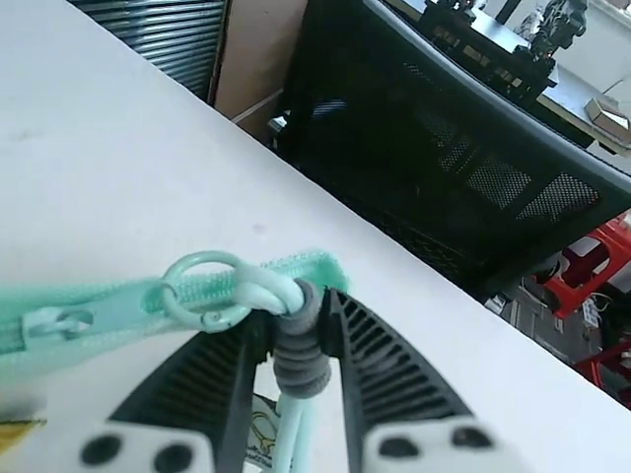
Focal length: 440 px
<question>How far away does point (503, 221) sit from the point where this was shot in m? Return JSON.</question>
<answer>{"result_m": 0.629}</answer>
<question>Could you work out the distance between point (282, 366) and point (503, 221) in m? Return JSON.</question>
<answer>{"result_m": 0.566}</answer>
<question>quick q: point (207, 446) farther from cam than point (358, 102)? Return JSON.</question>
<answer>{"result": false}</answer>
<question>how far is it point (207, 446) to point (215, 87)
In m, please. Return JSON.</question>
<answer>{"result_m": 1.262}</answer>
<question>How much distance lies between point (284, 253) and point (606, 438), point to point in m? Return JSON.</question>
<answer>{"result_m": 0.416}</answer>
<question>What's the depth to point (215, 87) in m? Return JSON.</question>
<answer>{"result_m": 1.225}</answer>
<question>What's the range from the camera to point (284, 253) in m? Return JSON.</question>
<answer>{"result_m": 0.446}</answer>
